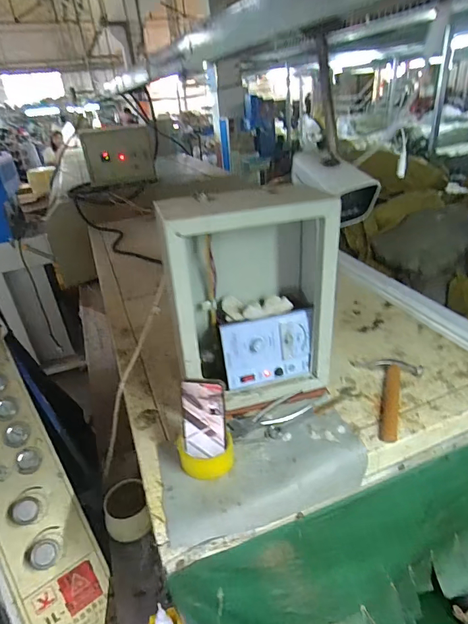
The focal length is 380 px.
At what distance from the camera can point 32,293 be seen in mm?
2292

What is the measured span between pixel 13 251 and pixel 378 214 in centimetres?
222.0

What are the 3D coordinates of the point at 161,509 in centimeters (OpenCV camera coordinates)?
(-11.5, 31.5, 61.0)

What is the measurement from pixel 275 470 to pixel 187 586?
0.224m

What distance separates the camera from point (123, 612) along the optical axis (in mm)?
805

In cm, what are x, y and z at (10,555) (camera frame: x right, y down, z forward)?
(-48.4, 52.7, 82.9)

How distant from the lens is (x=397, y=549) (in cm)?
74.6

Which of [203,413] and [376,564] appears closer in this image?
[203,413]

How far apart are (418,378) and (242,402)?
0.389 metres

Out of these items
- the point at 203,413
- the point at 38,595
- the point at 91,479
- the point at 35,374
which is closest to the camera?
the point at 203,413

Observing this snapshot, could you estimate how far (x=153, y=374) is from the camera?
3.103 feet

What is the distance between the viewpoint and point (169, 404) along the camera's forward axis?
819 mm

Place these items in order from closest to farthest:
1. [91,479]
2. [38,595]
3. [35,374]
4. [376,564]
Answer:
[376,564], [38,595], [91,479], [35,374]

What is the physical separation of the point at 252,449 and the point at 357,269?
796mm

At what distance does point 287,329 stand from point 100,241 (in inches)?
53.02

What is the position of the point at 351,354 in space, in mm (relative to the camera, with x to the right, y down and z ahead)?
(287, 104, 938)

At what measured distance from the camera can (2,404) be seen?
94.3 cm

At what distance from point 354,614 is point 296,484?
0.293 m

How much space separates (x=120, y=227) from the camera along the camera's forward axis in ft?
6.380

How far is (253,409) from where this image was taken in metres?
0.787

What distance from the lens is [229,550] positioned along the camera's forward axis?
0.632 meters

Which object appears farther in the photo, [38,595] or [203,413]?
[38,595]

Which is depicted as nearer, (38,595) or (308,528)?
(308,528)
